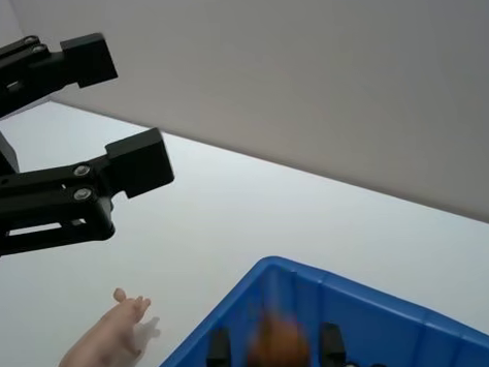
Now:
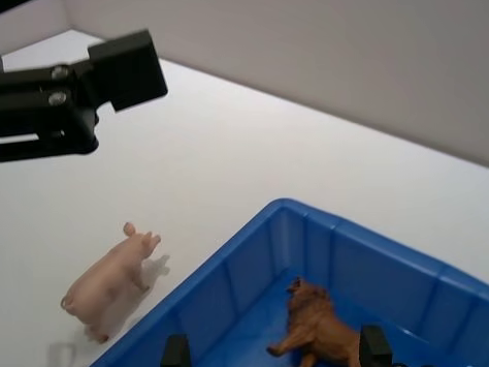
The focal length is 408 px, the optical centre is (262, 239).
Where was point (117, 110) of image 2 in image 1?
[130, 197]
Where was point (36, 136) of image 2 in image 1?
[58, 225]
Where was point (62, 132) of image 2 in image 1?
[82, 220]
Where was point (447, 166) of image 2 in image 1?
[418, 215]
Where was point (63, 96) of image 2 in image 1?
[87, 192]
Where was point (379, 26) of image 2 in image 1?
[344, 92]
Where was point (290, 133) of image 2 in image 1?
[269, 191]
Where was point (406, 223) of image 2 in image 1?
[387, 271]
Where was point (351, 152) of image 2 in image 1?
[328, 206]
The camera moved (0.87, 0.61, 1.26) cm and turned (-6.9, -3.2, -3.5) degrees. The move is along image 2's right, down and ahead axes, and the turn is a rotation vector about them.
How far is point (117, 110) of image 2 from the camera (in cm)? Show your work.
Same point in image 1: (130, 197)
Lens distortion: small
Corrected for the turn = (130, 197) rotated by (6.9, 3.2, 3.5) degrees = (157, 140)
Shift in x = 157 − 117 = 40 px
Pixels from centre = 157 − 262 = -105 px
Depth = (focal length × move right − pixels from centre × move ahead) ÷ shift = (408 × 0.87 − (-105) × 1.26) ÷ 40 = (354.96 − (-132.3)) ÷ 40 = 487.26 ÷ 40 = 12.2 cm
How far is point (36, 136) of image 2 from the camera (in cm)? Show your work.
Same point in image 1: (58, 225)
Lens distortion: small
Corrected for the turn = (58, 225) rotated by (6.9, 3.2, 3.5) degrees = (86, 165)
Shift in x = 86 − 36 = 50 px
Pixels from centre = 86 − 262 = -176 px
Depth = (focal length × move right − pixels from centre × move ahead) ÷ shift = (408 × 0.87 − (-176) × 1.26) ÷ 50 = (354.96 − (-221.76)) ÷ 50 = 576.72 ÷ 50 = 11.5 cm
